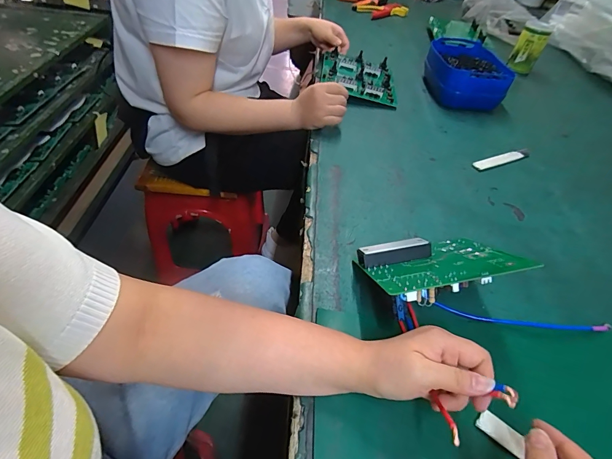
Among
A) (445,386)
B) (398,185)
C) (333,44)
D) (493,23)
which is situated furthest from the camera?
(493,23)

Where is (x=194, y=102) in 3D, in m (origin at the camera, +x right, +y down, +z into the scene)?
(-0.203, -0.232, 0.640)

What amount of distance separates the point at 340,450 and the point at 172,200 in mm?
766

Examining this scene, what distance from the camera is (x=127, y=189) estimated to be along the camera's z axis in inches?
59.24

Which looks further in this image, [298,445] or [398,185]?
[398,185]

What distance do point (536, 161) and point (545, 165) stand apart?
2.1 centimetres

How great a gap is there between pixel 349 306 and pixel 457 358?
0.454ft

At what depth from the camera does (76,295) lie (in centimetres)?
25.7

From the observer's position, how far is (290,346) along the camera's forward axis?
316mm

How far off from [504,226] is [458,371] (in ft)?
1.057

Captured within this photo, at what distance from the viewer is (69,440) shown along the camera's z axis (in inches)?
8.91

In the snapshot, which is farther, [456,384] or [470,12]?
[470,12]

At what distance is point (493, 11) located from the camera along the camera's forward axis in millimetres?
1098

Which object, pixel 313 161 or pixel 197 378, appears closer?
pixel 197 378

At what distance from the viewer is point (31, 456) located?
0.199 metres

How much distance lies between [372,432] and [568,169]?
0.628 m

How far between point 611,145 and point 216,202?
90.2 cm

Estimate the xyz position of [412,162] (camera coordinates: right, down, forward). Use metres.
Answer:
(0.190, -0.120, 0.627)

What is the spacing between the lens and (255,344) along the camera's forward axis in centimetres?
31.4

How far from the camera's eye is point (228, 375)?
313mm

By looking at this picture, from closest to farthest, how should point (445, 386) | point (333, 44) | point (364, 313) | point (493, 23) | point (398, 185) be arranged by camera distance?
point (445, 386) < point (364, 313) < point (398, 185) < point (333, 44) < point (493, 23)

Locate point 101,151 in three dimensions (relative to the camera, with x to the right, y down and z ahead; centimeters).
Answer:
(-82.0, -31.1, 140.6)

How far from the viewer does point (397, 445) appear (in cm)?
31.7
